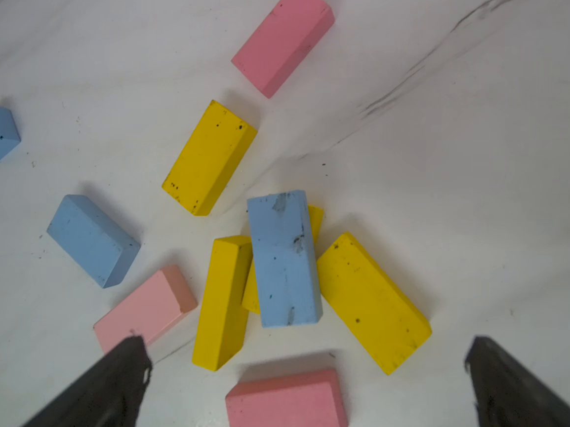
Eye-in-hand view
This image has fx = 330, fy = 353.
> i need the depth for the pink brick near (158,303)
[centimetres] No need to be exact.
20 centimetres.
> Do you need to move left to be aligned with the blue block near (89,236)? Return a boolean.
True
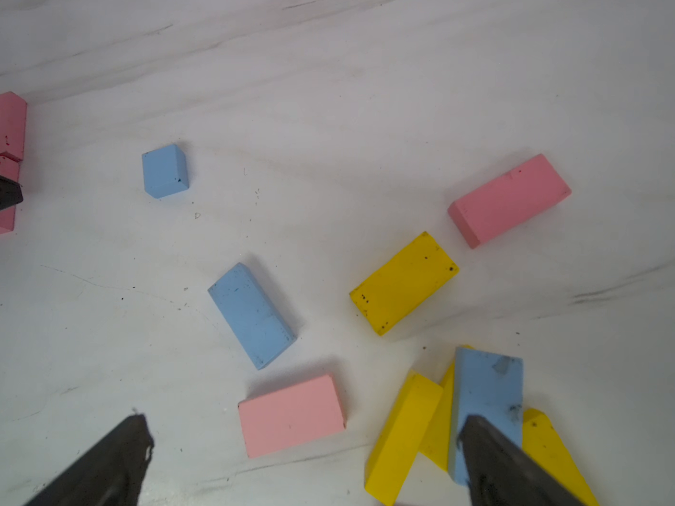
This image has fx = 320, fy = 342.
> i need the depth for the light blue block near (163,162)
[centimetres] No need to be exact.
25 centimetres.
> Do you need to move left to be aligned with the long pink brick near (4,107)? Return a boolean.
True
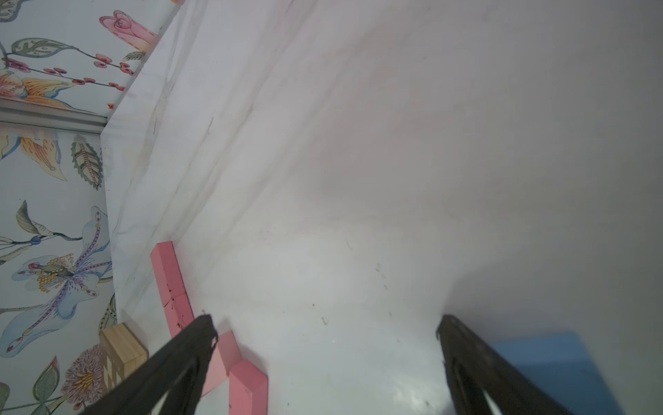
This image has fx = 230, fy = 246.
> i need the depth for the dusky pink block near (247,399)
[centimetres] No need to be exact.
16 centimetres.
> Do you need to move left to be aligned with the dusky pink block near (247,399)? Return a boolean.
True
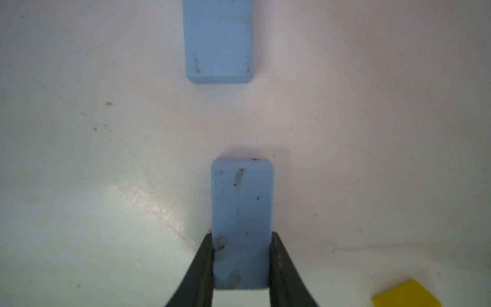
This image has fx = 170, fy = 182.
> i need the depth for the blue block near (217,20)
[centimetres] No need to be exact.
7 centimetres.
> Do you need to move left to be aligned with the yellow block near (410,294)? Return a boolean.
False
